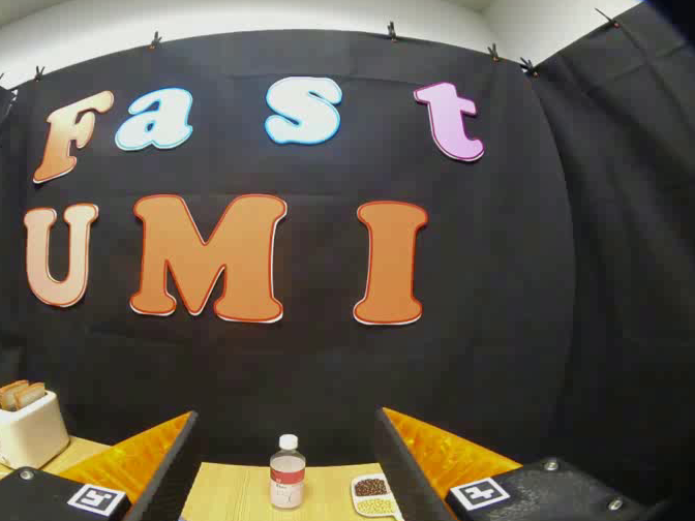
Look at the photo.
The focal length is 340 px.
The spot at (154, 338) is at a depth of 62 centimeters.
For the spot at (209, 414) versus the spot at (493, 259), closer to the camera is the spot at (209, 414).
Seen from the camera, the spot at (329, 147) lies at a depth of 72 centimeters.
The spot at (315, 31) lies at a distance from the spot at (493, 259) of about 87 centimeters.
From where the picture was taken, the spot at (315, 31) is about 78 centimeters away.
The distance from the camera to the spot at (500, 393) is 71 centimeters.
